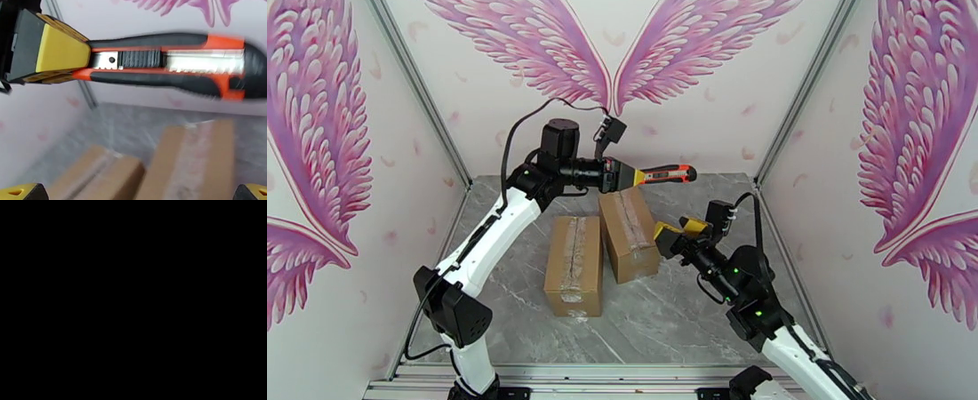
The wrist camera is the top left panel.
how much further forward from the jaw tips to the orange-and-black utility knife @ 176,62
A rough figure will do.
approx. 8cm
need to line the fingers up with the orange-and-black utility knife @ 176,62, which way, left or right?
right
